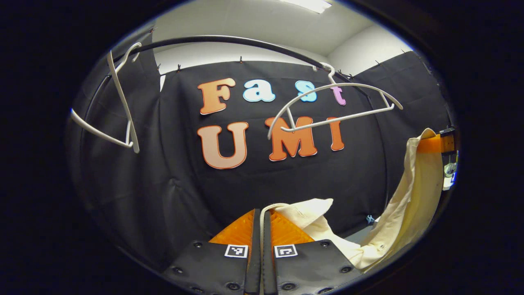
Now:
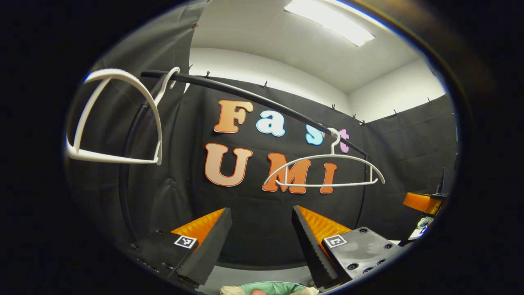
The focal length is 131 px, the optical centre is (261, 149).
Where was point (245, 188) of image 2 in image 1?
[251, 164]
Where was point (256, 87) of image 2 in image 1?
[232, 63]
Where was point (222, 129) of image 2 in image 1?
[209, 110]
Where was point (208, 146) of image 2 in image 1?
[199, 131]
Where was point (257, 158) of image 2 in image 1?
[254, 128]
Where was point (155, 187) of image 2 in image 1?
[159, 191]
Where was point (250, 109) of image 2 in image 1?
[232, 83]
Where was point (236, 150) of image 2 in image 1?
[229, 127]
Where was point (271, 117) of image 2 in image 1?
[256, 85]
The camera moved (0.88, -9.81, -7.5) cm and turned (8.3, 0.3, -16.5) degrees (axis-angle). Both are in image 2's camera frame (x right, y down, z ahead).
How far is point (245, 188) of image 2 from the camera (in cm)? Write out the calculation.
In image 1: (251, 164)
Lens distortion: too large to triangulate
Depth by eye ≈ 80.0 cm
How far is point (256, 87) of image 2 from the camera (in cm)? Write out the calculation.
In image 1: (232, 63)
Lens distortion: too large to triangulate
Depth by eye ≈ 106.8 cm
